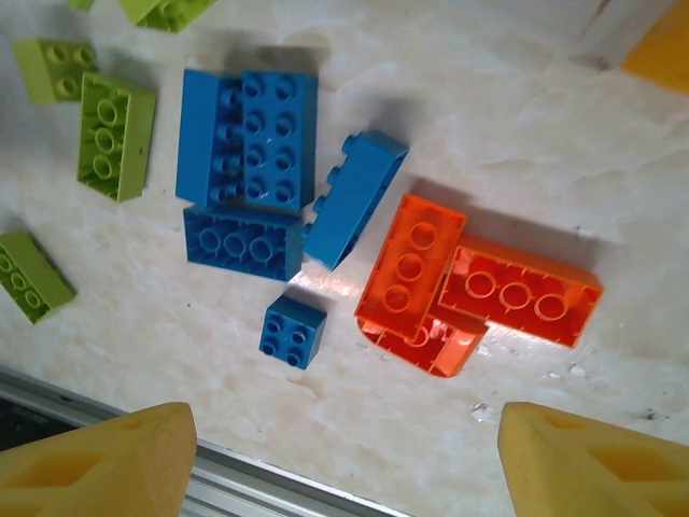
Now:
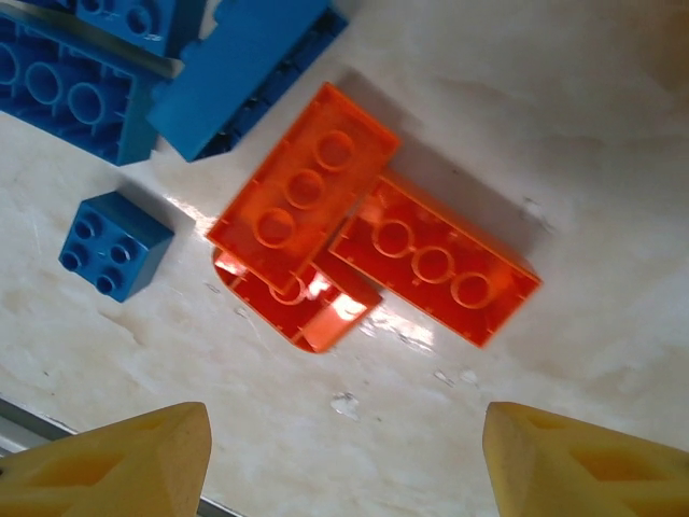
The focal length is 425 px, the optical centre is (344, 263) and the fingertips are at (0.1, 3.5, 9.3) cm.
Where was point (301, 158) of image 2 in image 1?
[402, 247]
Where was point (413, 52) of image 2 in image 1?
[459, 153]
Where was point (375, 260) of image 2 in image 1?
[472, 302]
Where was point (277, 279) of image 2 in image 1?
[407, 332]
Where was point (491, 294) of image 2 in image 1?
[566, 307]
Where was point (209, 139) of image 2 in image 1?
[342, 252]
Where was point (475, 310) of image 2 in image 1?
[558, 321]
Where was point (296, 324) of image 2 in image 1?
[428, 359]
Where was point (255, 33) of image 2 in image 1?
[356, 186]
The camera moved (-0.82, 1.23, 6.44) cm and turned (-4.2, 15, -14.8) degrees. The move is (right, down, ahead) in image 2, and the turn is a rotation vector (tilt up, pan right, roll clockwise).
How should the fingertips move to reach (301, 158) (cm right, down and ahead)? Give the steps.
In image 1: (402, 247)
Lens distortion: small
With the camera's turn undone = (402, 247) rotated by (4.2, -15, 14.8) degrees = (298, 217)
Shift in y = 217 − 158 = 59 px
Pixels from centre = 217 − 263 = -46 px
Depth = (focal length × move down − pixels from centre × move ahead) / shift = (425 × 1.23 − (-46) × 6.44) / 59 = (522.75 − (-296.24)) / 59 = 818.99 / 59 = 13.9 cm
Right of the camera = (x − centre x) × depth / focal length = (301 − 344) × 13.9 / 425 = -1.4 cm
Down from the camera = (y − centre y) × depth / focal length = (158 − 263) × 13.9 / 425 = -3.4 cm
Offset = (right, down, depth) − fingertips = (-1.4, -3.4, 13.9) − (0.1, 3.5, 9.3) = (-1.5, -6.9, 4.6) cm
Between the fingers? no
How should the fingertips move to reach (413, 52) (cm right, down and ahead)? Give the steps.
In image 1: (459, 153)
Lens distortion: small
With the camera's turn undone = (459, 153) rotated by (4.2, -15, 14.8) degrees = (375, 143)
Shift in y = 143 − 52 = 91 px
Pixels from centre = 143 − 263 = -120 px
Depth = (focal length × move down − pixels from centre × move ahead) / shift = (425 × 1.23 − (-120) × 6.44) / 91 = (522.75 − (-772.8)) / 91 = 1295.55 / 91 = 14.2 cm
Right of the camera = (x − centre x) × depth / focal length = (413 − 344) × 14.2 / 425 = 2.3 cm
Down from the camera = (y − centre y) × depth / focal length = (52 − 263) × 14.2 / 425 = -7.0 cm
Offset = (right, down, depth) − fingertips = (2.3, -7.0, 14.2) − (0.1, 3.5, 9.3) = (2.2, -10.5, 4.9) cm
Between the fingers? no
